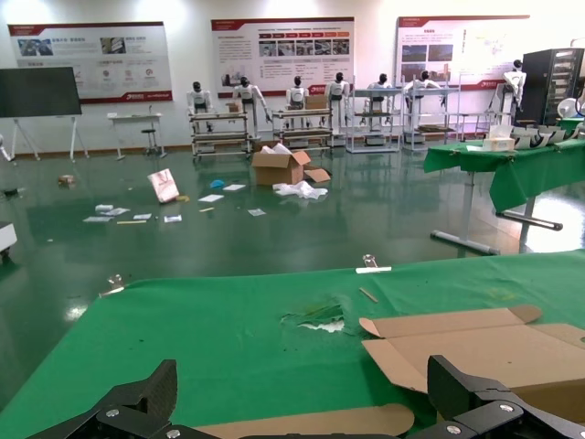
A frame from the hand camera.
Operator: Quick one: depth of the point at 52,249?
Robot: Close to 3.065 m.
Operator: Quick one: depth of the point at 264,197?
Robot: Close to 4.235 m.
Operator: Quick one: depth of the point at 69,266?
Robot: Close to 2.744 m.
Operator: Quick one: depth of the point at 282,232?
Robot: Close to 3.189 m.
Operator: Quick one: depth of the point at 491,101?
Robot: Close to 6.995 m.
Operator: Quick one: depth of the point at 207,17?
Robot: Close to 6.420 m.
